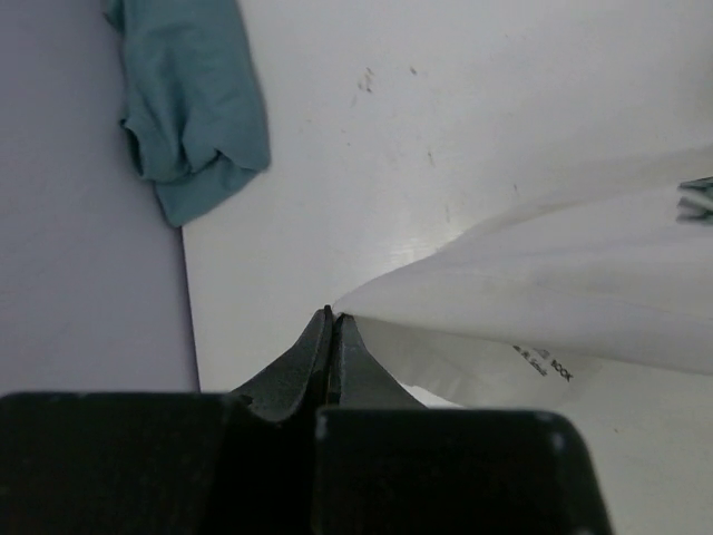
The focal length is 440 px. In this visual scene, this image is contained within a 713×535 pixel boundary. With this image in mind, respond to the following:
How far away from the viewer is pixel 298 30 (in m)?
0.476

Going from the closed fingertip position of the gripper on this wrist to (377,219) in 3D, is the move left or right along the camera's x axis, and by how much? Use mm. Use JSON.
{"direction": "right", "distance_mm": 28}

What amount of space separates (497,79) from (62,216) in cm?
41.7

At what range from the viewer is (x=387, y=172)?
43.6cm

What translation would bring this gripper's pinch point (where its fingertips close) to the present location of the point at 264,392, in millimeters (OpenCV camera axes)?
(-11, 5, -70)

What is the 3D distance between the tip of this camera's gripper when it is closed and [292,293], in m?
0.322

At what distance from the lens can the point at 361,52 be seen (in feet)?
1.474

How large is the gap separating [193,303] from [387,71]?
333 millimetres

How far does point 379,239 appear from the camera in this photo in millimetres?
436

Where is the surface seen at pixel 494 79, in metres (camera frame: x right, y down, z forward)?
(0.130, -0.178, 0.404)

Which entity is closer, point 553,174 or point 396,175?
point 553,174

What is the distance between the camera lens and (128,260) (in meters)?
0.454

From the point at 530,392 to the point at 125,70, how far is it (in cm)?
55.4

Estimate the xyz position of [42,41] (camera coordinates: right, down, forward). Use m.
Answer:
(-0.293, -0.214, 0.405)

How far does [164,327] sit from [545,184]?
1.374 feet

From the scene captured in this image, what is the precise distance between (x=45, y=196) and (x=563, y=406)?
19.20 inches

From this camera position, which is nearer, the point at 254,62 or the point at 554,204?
the point at 554,204

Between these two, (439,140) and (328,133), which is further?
(328,133)

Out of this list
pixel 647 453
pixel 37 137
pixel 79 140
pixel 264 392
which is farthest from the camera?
pixel 79 140

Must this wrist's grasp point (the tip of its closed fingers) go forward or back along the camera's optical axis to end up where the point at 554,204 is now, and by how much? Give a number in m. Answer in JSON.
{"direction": "forward", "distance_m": 0.232}

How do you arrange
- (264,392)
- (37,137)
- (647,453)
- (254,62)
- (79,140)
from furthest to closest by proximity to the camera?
(254,62) > (79,140) > (37,137) > (647,453) > (264,392)

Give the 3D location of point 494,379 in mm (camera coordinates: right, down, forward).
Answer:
(122, 96, 381)

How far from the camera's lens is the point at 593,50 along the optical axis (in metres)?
0.377

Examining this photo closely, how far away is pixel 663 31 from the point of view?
359mm

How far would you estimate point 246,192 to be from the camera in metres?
0.489

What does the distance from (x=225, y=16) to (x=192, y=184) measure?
18.8 centimetres

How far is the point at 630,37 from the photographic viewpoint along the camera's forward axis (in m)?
0.368
